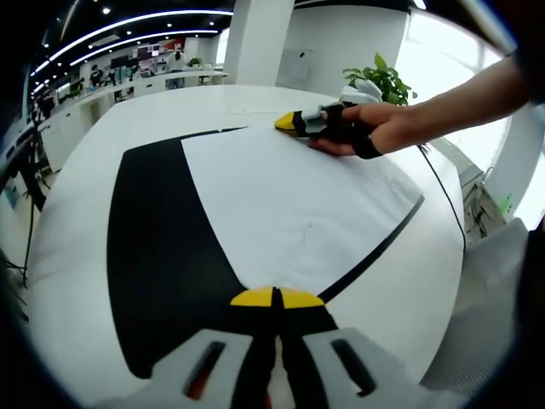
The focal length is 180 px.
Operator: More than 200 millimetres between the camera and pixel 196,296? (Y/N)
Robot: N
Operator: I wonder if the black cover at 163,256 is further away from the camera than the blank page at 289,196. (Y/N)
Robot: N
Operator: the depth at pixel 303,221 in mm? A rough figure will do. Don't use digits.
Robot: one hundred seventy-four millimetres
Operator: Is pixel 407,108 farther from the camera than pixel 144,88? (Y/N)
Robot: N
